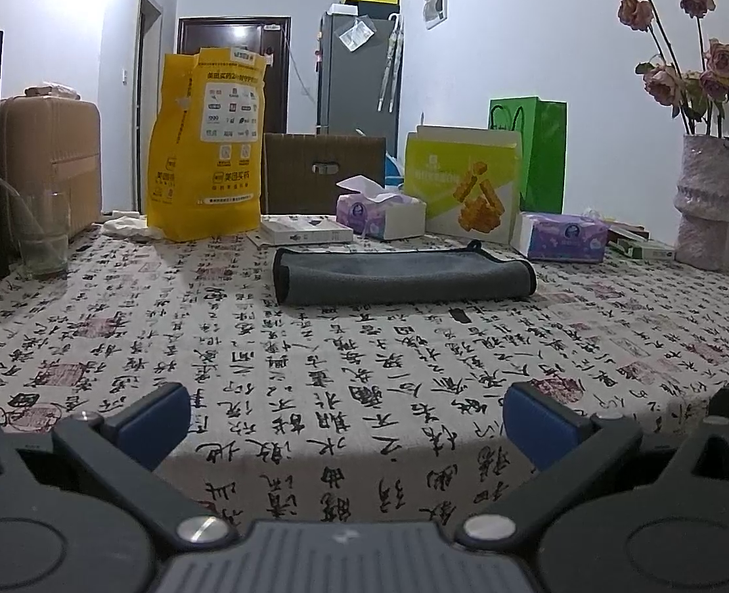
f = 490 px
Q1. Is the gap between the camera and the spot at pixel (700, 122) smaller than 1.6 m? Write 1 for yes and 0 for no.
A1. 1

Q2. What distance is the spot at pixel (292, 513) from the camera at? Round it. Answer in a sentence.
A2. I'd say 0.27 m.

Q3. For this image, determine the depth of the flower vase near (709, 203). Round it. Answer in a sentence.
A3. That's 0.69 m.

Q4. What is the distance between the camera and the yellow bag near (205, 156)? Round it. Tell me briefly.
A4. Depth: 0.70 m.

Q5. closest to cam between the spot at pixel (113, 259) and the spot at pixel (107, 451)? Tell me briefly.
A5. Looks like the spot at pixel (107, 451).

Q6. Give the depth of the spot at pixel (619, 73) relative to the camera. Round it. Tell me briefly.
A6. Approximately 1.06 m.

Q7. Find the depth of the spot at pixel (463, 321). Round it. Tell me briefly.
A7. About 0.47 m.

Q8. Give me the depth of the spot at pixel (76, 465). Round it. Tell me briefly.
A8. Depth: 0.07 m.

